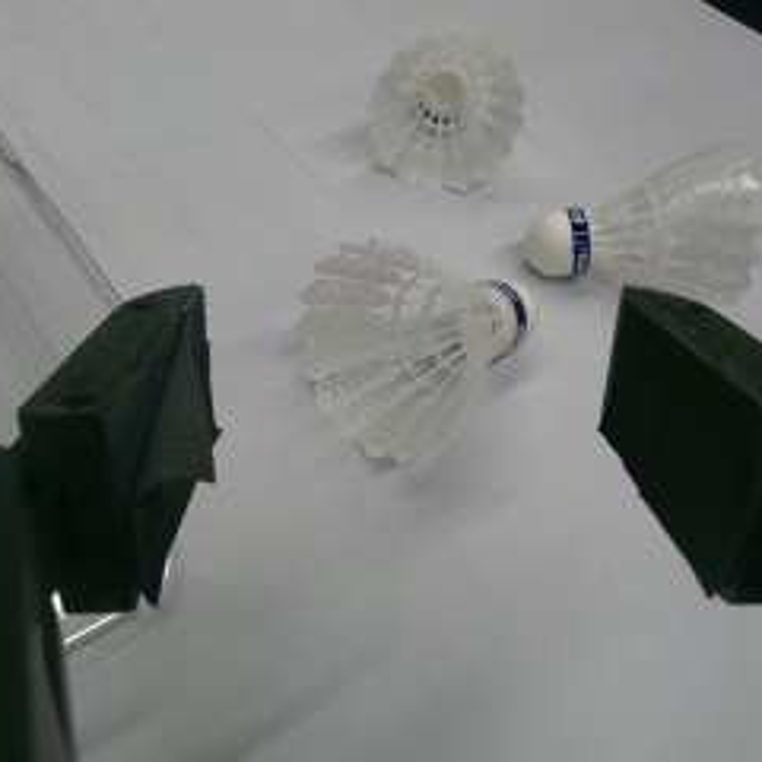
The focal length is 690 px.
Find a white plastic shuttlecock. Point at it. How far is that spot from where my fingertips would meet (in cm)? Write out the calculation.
Where the fingertips would meet: at (409, 351), depth ≈ 10.8 cm
White plastic shuttlecock: at (665, 239), depth ≈ 25.3 cm
Ahead = object depth - fingertip depth = 25.3 - 10.8 = 14.5 cm
Right of the fingertips ≈ 10.0 cm
Down from the fingertips ≈ -4.8 cm
Straight-line distance = √(ahead² + right² + down²) = √(14.5² + 10.0² + (-4.8)²) = 18.3 cm
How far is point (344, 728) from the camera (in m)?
0.16
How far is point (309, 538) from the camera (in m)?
0.19
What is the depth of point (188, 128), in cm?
29.9
